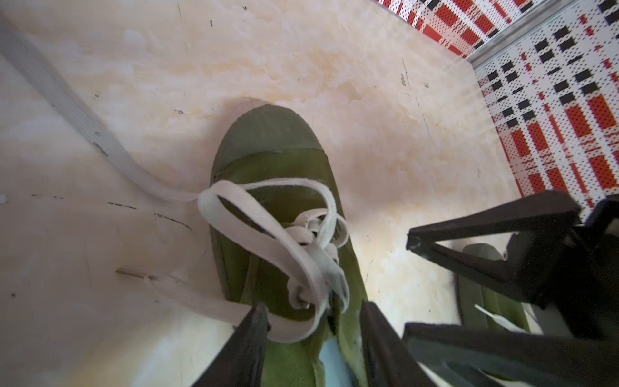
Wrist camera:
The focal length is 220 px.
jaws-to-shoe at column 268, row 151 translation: Left by 0.030 m, then up by 0.044 m, then forward by 0.081 m
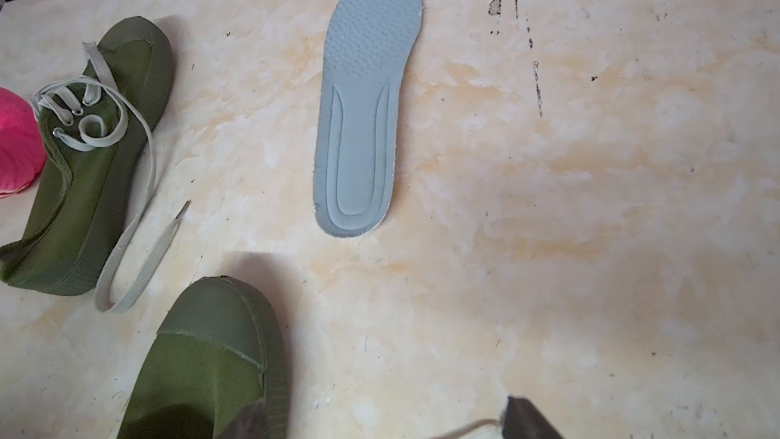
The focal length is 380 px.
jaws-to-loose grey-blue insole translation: Left by 0.016 m, then up by 0.037 m, then forward by 0.257 m
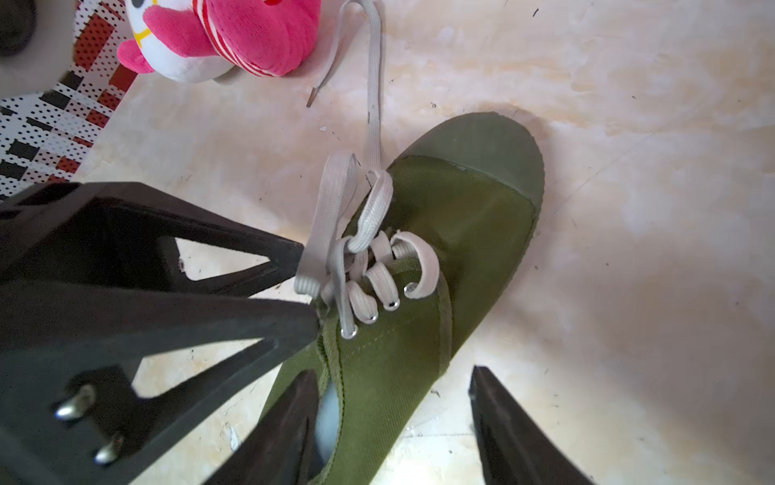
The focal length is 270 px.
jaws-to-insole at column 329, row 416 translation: Left by 0.032 m, then down by 0.049 m, then forward by 0.023 m
